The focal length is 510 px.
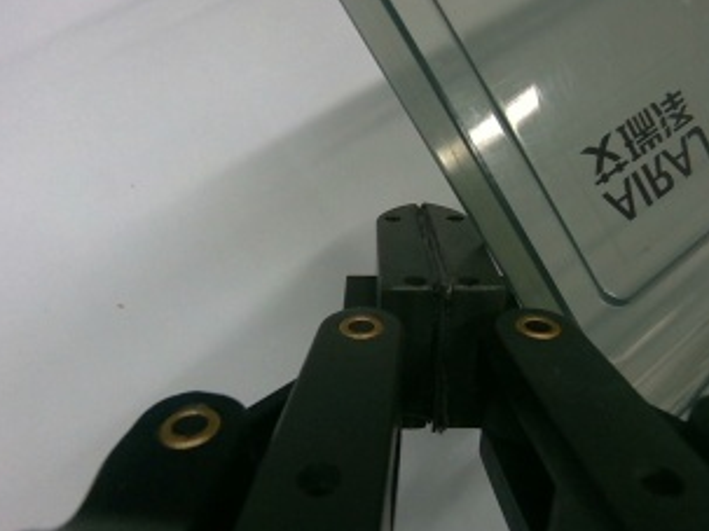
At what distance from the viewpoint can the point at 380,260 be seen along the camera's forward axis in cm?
9.2

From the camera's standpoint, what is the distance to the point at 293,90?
5.62 inches

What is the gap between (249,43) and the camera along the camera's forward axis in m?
0.149

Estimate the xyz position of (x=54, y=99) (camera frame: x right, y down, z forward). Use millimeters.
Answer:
(-80, -45, 141)

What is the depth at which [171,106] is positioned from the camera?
14.0cm

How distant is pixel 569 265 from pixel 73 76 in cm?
13.9

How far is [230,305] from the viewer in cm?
11.9

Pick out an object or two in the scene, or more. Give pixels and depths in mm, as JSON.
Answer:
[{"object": "lid", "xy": [639, 141], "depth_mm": 123}]

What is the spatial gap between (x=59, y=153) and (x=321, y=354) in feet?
0.338

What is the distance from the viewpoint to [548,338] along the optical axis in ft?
0.238

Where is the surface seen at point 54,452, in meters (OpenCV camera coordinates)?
(-0.061, 0.038, 0.106)

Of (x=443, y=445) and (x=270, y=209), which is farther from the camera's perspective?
(x=270, y=209)

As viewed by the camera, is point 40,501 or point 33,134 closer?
point 40,501

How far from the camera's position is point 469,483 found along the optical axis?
0.340ft

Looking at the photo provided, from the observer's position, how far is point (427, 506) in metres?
0.102

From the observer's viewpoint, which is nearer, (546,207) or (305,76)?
(546,207)

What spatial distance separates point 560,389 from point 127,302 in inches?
3.80

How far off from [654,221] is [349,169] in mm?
74
